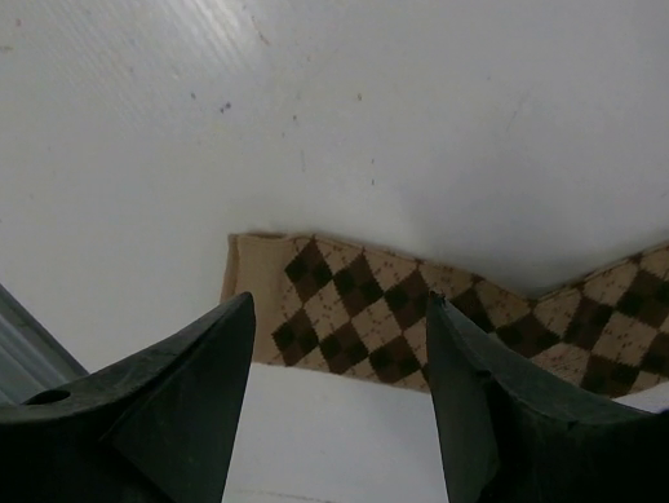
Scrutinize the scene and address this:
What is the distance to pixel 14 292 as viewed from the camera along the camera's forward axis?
30.5 cm

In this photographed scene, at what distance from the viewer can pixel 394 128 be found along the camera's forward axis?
229mm

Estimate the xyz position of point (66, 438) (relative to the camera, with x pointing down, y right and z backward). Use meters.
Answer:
(0.021, -0.030, -0.057)

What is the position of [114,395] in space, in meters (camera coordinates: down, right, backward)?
(0.022, -0.034, -0.079)

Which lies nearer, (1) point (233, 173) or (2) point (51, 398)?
(2) point (51, 398)

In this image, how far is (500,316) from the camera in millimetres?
239

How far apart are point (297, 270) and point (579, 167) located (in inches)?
5.54

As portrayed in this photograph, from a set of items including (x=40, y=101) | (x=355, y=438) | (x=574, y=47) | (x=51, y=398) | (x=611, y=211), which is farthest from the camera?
(x=355, y=438)

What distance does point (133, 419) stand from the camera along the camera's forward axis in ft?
0.239

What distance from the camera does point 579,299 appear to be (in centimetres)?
23.3

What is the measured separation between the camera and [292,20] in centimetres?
21.7

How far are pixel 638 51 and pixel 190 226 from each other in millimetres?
221

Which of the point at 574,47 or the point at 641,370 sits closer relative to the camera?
the point at 574,47

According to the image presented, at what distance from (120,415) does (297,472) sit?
0.940ft

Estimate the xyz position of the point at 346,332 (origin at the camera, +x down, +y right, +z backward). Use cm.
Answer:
(4.3, 0.7, -26.8)

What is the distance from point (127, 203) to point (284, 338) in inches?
4.25

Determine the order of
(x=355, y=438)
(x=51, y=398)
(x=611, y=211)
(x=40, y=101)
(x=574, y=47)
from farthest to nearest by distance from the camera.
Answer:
(x=355, y=438)
(x=40, y=101)
(x=611, y=211)
(x=574, y=47)
(x=51, y=398)

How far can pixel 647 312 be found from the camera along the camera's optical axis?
0.775 feet

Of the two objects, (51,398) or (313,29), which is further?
(313,29)

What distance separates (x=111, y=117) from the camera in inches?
9.81

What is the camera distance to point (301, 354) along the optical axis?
27.5cm

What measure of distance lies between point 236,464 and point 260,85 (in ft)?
0.789

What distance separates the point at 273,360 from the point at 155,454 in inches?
7.67
